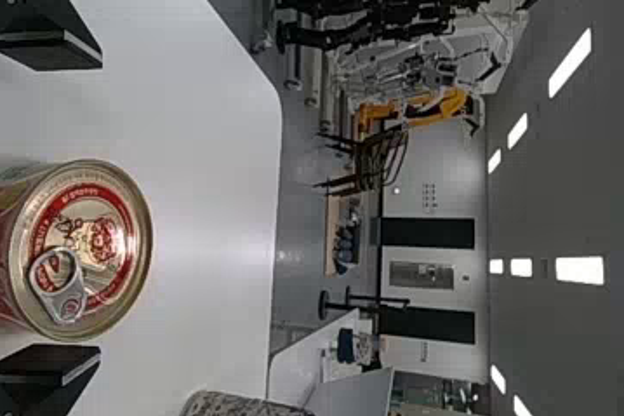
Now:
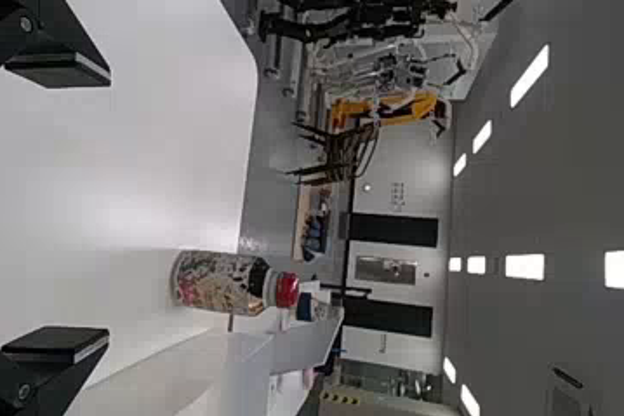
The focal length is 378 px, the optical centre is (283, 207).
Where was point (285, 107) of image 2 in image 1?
[309, 117]
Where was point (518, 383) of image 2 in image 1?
[582, 399]
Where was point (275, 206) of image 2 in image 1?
[304, 220]
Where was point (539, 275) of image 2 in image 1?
[598, 279]
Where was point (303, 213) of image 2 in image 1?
[333, 225]
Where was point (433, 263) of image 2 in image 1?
[472, 266]
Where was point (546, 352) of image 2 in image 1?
[614, 366]
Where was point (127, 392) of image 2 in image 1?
out of view
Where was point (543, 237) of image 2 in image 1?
[598, 237]
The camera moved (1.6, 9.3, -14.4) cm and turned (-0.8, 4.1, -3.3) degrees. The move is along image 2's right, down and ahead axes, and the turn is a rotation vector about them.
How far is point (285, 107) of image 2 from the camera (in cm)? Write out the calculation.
In image 1: (309, 117)
Lens distortion: small
Corrected for the turn = (309, 117) rotated by (0.8, -4.1, 3.3) degrees = (287, 113)
Shift in y = 113 - 107 = 6 px, too small to triangulate
Estimated depth ≈ 392.6 cm
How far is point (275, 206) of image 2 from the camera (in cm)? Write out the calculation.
In image 1: (304, 220)
Lens distortion: small
Corrected for the turn = (304, 220) rotated by (0.8, -4.1, 3.3) degrees = (276, 215)
Shift in y = 215 - 206 = 9 px, too small to triangulate
Estimated depth ≈ 387.6 cm
